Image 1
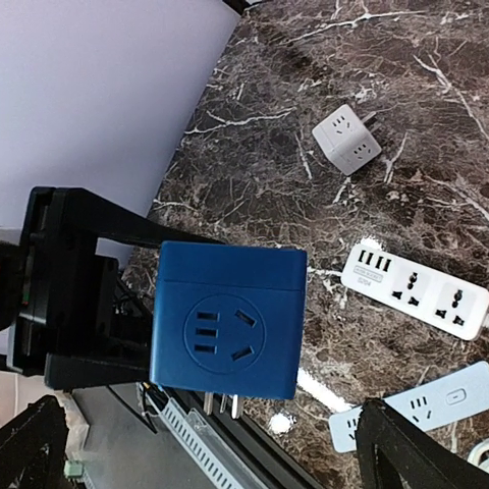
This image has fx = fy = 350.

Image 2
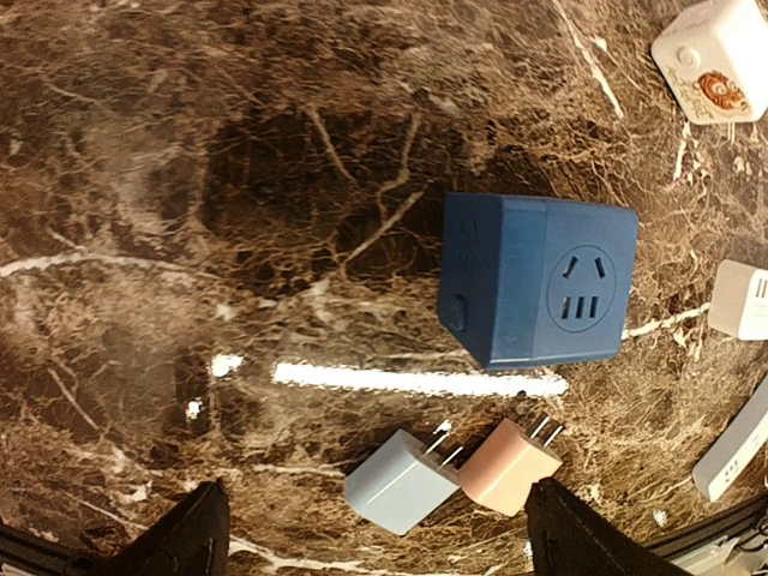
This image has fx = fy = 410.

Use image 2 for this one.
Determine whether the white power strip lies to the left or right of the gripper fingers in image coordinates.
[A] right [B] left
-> [A] right
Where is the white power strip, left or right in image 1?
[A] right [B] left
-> [A] right
